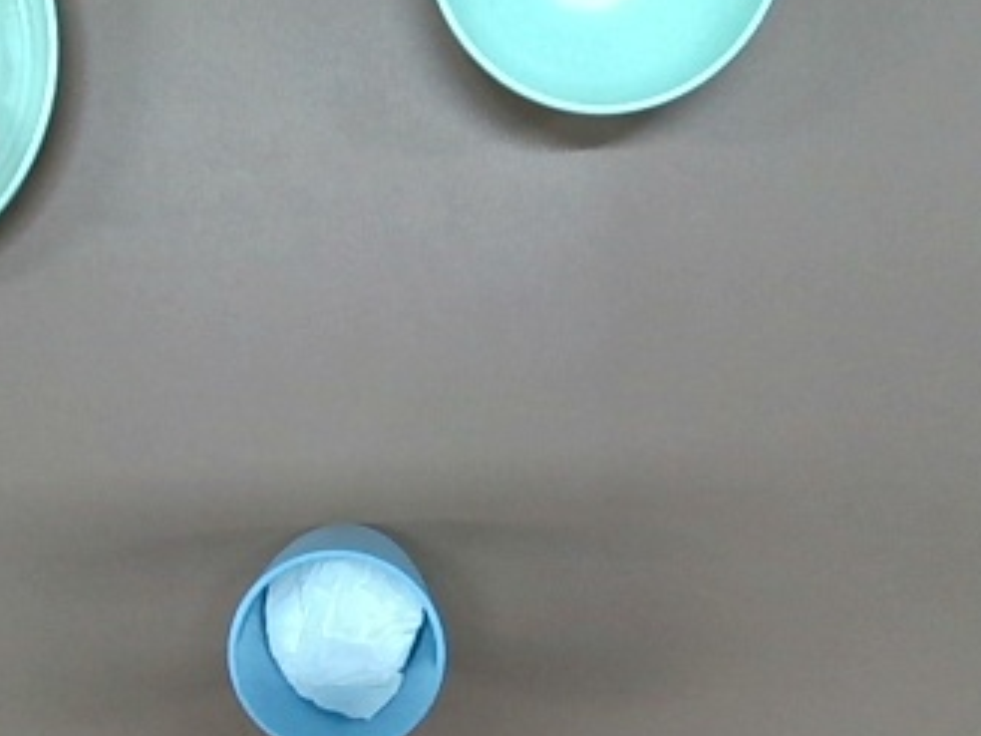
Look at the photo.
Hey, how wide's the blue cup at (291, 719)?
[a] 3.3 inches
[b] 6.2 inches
a
